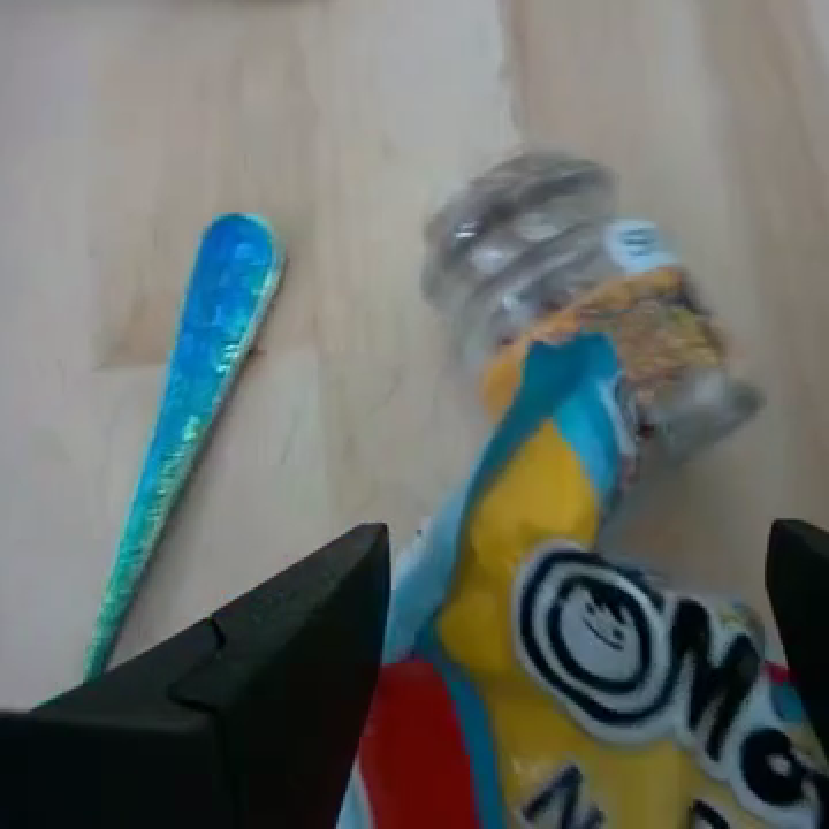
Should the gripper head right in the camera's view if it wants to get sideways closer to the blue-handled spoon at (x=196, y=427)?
No
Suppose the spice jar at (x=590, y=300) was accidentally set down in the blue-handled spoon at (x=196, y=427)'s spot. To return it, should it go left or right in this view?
Right
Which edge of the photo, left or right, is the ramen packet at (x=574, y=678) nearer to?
Right
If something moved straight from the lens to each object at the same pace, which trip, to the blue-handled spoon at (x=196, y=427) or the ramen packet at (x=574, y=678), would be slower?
The blue-handled spoon
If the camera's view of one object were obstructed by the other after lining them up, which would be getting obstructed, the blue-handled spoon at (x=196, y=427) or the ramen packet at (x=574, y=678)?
The blue-handled spoon
